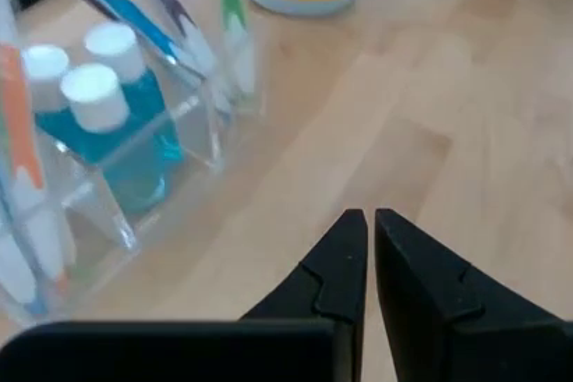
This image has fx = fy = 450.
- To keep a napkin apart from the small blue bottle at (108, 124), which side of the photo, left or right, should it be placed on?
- right
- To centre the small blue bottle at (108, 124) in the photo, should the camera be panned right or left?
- left
